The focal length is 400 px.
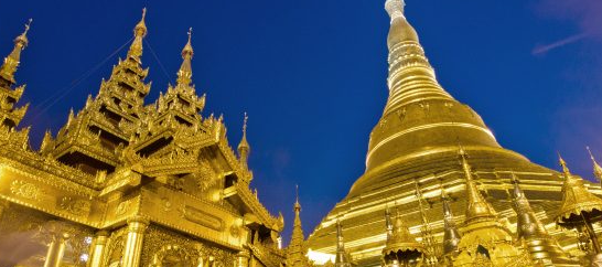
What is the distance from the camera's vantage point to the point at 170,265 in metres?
9.56

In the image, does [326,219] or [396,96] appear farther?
[396,96]

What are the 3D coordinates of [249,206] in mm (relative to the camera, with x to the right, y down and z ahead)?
(-1302, 1847, 10073)

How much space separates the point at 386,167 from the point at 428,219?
7.06 m

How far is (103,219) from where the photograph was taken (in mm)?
8168

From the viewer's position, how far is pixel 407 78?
32.1m

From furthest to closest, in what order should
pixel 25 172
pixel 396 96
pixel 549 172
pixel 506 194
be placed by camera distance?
pixel 396 96
pixel 549 172
pixel 506 194
pixel 25 172

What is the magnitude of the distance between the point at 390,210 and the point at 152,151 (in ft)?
33.1

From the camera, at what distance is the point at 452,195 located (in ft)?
54.6

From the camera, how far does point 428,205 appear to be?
16.7 metres

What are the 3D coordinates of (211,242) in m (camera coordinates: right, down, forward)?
(-2.01, 2.42, 8.83)

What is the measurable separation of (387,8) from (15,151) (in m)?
51.0

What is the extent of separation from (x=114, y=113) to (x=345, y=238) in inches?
403

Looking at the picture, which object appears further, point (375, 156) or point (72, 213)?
point (375, 156)

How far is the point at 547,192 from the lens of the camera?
17045 mm

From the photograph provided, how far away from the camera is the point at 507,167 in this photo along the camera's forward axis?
64.1ft

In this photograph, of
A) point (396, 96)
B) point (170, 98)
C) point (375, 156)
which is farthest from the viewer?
point (396, 96)

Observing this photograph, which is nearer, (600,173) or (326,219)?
(600,173)

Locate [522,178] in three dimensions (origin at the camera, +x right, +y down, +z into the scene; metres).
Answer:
(9.60, 1.96, 18.31)

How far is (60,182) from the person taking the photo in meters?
7.93

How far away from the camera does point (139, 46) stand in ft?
53.6

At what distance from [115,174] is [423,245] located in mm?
8727

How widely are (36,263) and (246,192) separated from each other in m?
6.95
